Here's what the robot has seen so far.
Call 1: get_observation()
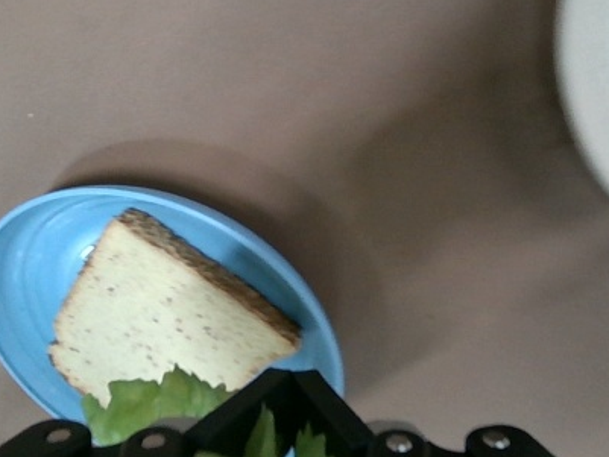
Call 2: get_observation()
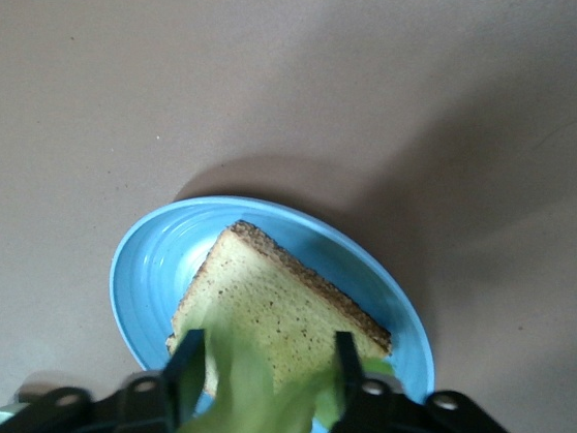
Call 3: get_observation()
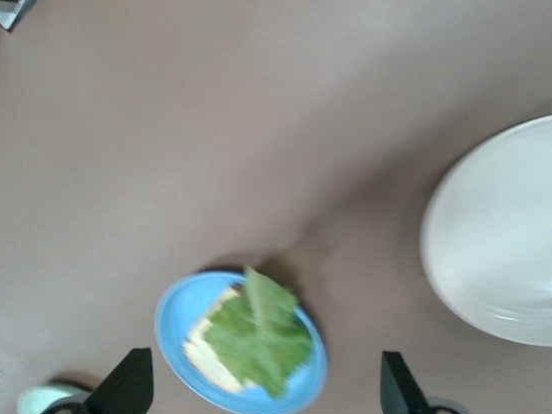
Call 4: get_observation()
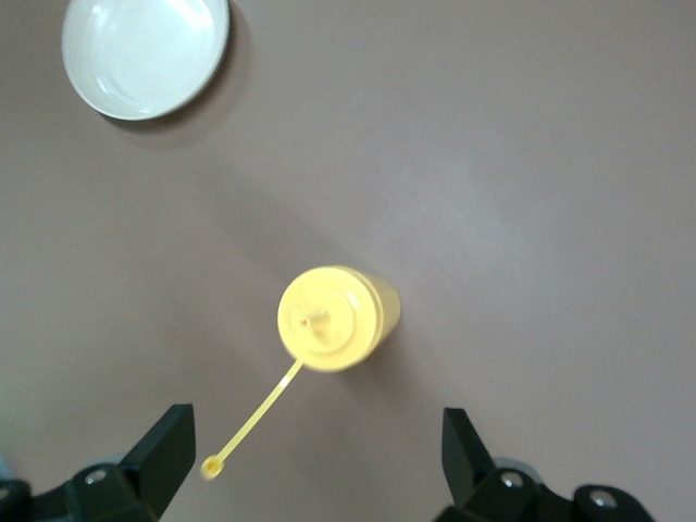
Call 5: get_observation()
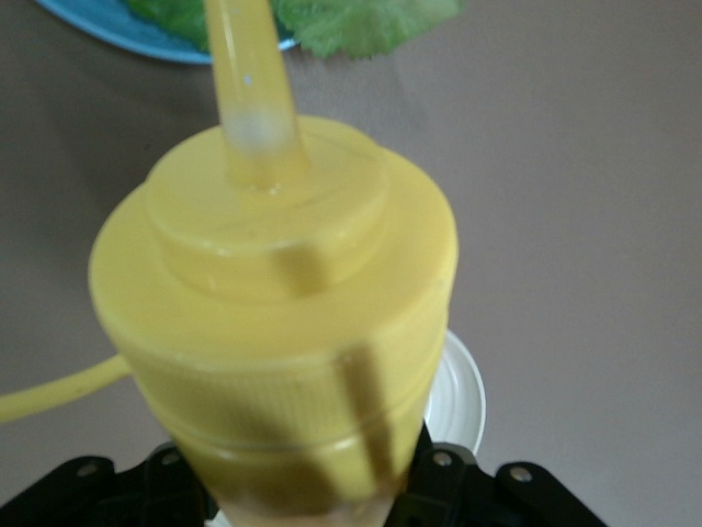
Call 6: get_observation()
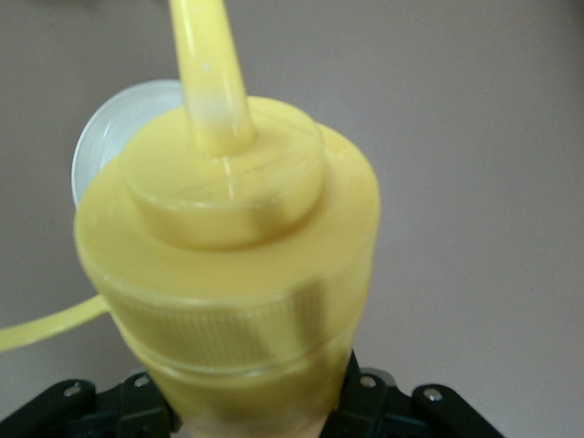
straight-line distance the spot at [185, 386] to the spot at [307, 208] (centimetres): 4.7
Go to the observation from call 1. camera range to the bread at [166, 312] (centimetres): 29.7
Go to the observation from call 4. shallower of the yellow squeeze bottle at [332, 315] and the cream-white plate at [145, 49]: yellow squeeze bottle
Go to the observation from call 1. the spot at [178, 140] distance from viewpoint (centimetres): 26.4
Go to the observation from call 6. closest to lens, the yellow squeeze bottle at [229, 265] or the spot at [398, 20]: yellow squeeze bottle at [229, 265]
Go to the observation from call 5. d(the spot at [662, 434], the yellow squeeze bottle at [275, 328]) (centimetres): 45.9
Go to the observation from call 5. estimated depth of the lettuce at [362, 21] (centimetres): 19.0
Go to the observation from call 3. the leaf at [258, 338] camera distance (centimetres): 38.8
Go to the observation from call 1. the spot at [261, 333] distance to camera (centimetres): 28.6
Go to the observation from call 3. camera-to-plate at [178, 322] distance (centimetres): 45.9
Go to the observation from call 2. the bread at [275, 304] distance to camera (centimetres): 21.4
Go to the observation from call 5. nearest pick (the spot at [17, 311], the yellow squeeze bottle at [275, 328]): yellow squeeze bottle at [275, 328]
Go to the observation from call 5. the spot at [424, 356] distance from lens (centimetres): 22.2
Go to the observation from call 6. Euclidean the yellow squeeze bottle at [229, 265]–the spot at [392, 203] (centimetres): 33.2
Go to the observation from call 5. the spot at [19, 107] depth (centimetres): 20.1
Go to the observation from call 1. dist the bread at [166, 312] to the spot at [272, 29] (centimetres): 14.9
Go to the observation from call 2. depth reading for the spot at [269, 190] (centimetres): 20.8
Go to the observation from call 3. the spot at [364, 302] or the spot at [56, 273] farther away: spot at [56, 273]
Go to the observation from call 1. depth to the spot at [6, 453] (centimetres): 10.8
